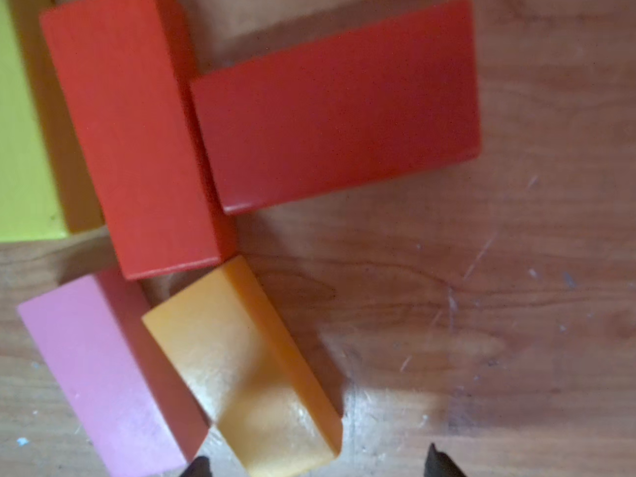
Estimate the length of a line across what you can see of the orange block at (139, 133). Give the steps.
Physical size ≈ 3.1 cm
Endpoints: (81, 148), (194, 120)
Size in pixels = √((194 − 81)² + (148 − 120)²) = 116 px
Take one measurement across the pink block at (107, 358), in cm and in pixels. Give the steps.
Physical size ≈ 6.4 cm
Endpoints: (70, 282), (163, 471)
Size in pixels = √((163 − 70)² + (471 − 282)²) = 211 px
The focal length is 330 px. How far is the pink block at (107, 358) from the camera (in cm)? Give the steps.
Distance = focal length × physical size ÷ size in pixels = 330 × 6.4 ÷ 211 = 10.0 cm
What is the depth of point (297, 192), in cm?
8.2
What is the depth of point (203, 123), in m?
0.081
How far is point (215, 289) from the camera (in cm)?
9.2
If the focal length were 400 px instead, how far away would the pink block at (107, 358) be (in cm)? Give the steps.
Distance = focal length × physical size ÷ size in pixels = 400 × 6.4 ÷ 211 = 12.1 cm
